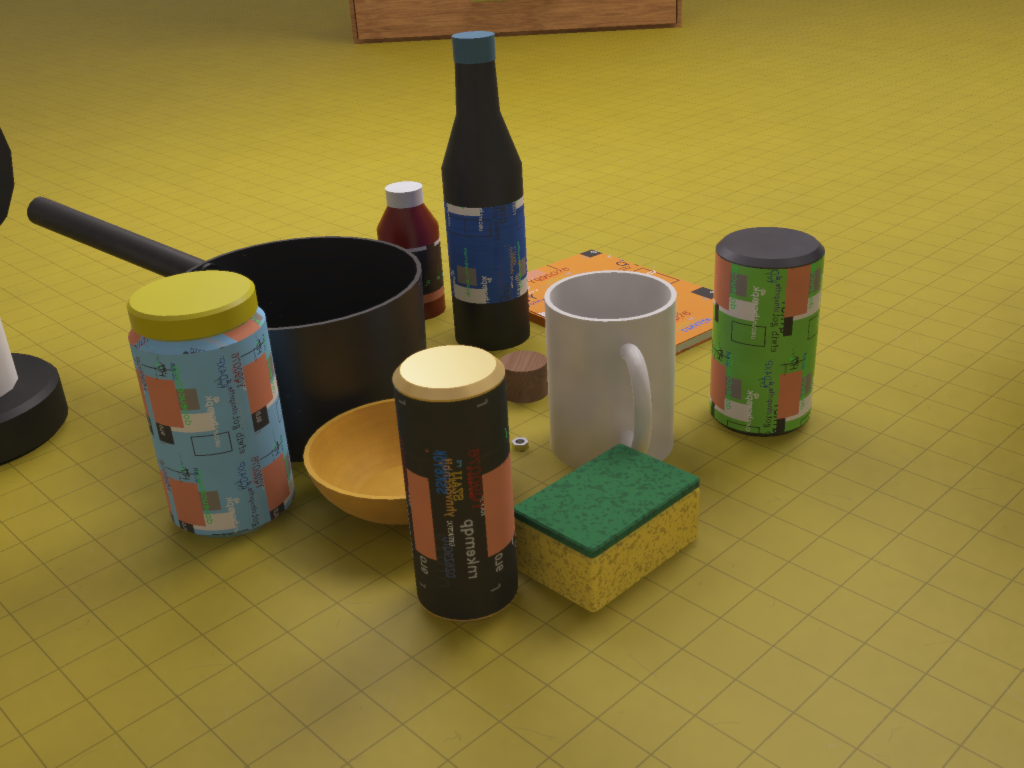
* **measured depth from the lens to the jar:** 56.9 cm
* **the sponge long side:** 10.0 cm
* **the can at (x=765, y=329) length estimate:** 13.2 cm
